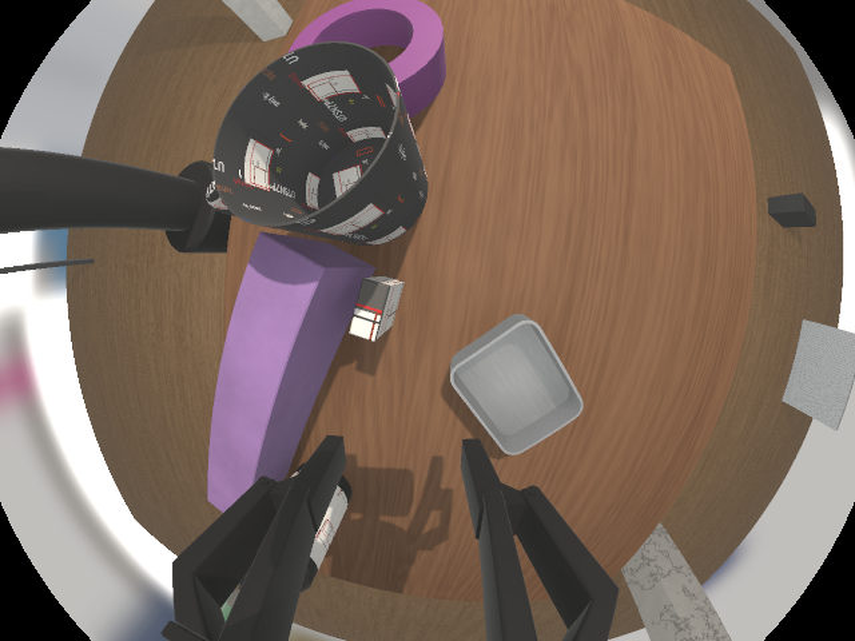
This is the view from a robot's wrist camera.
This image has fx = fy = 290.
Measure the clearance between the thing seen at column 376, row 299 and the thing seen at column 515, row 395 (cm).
5.0
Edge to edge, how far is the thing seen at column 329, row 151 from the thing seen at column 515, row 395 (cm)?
9.1
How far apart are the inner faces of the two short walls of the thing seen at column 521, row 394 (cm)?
8.2
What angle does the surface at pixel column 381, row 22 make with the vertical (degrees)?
0
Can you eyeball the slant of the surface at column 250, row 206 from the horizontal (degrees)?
90
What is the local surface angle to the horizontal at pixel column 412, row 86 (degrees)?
90
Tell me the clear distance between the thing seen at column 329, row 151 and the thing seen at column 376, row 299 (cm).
2.2
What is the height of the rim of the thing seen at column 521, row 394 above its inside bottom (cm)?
2.5
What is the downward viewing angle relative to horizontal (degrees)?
79
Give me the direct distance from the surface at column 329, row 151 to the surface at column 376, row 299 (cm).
11.9
